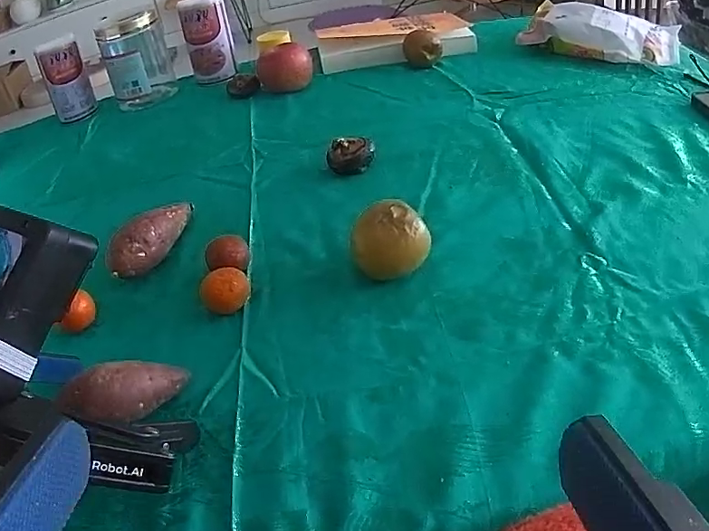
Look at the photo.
Q: If a loop walks image rows from top to bottom, which of the dark fruit at (349, 154) or the yellow-green fruit at (390, 235) does it hit last?
A: The yellow-green fruit
Q: For someone facing the camera, would it be right to tell them the sweet potato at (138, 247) is on their right compared to the yellow-green fruit at (390, 235)?
A: Yes
Q: From which side should air be blown at the sweet potato to move it away from the photo's middle, left or right?
A: Right
